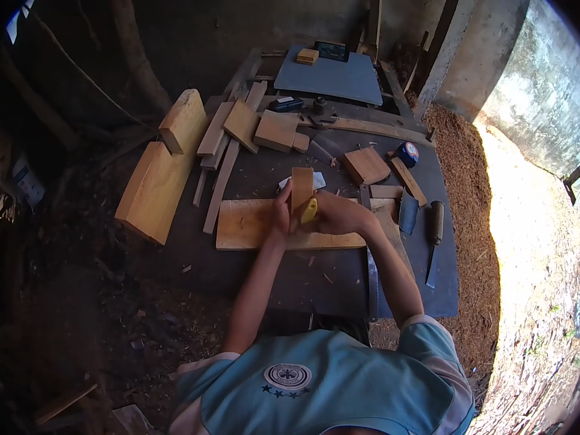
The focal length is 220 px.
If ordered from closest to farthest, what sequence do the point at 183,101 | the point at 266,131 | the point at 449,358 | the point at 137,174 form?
the point at 449,358 < the point at 137,174 < the point at 183,101 < the point at 266,131

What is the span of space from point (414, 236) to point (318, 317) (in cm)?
30.2

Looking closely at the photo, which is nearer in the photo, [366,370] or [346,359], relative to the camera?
[366,370]

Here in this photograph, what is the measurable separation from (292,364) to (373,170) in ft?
1.510

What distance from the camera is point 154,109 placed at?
1111 millimetres

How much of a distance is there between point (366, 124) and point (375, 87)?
0.945 feet

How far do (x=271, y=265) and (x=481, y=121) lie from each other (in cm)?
226.0

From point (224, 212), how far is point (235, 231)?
5.2cm

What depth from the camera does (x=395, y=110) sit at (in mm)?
725

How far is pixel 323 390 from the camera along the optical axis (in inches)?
7.03

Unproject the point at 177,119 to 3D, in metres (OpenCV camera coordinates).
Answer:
(-0.256, -0.227, 0.429)

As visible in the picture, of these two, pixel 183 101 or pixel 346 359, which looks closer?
pixel 346 359

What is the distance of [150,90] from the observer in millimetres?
988

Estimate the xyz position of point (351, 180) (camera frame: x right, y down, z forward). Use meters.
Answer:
(0.153, -0.092, 0.540)

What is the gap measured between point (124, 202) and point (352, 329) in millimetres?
526

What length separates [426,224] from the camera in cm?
49.0

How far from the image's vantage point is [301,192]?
0.425 metres

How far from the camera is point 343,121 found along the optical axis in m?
0.618

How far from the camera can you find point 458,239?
1.152m

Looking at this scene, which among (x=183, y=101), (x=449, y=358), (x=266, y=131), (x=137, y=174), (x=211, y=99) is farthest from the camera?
(x=211, y=99)

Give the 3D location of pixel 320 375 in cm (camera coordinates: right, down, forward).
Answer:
(3.6, 17.9, 20.5)

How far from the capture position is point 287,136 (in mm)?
561

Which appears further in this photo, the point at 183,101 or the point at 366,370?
the point at 183,101
